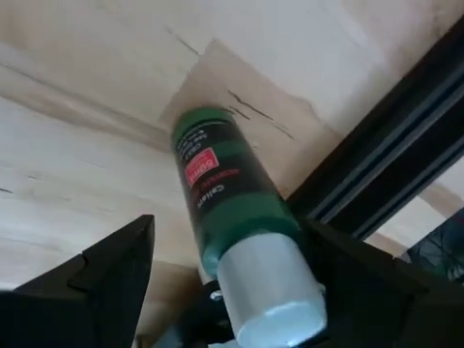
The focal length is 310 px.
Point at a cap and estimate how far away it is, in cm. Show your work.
Position in the image: (274, 303)
Edge pixels: (226, 305), (313, 278)
Size in pixels = √((313 − 226)² + (305 − 278)²) = 91 px
Physical size ≈ 2.2 cm
Depth = focal length × physical size ÷ size in pixels = 310 × 2.2 ÷ 91 = 7.5 cm
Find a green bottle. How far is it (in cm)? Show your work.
Position in the image: (244, 222)
Edge pixels: (197, 243), (290, 212)
Size in pixels = √((290 − 197)² + (243 − 212)²) = 98 px
Physical size ≈ 2.9 cm
Depth = focal length × physical size ÷ size in pixels = 310 × 2.9 ÷ 98 = 9.2 cm
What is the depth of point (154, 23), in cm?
12.2
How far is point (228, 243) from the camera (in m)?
0.088
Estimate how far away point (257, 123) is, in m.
0.165
